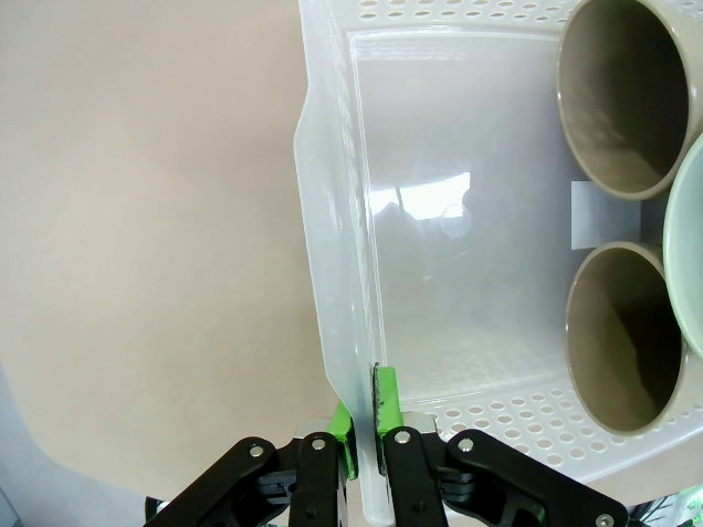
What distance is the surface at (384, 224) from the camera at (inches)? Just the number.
9

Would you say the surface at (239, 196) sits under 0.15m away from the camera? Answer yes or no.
No

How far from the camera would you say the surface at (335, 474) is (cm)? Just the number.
8

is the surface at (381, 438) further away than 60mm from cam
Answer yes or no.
Yes

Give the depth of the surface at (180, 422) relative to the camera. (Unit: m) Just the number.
0.28

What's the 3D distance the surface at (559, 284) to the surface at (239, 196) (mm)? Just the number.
198

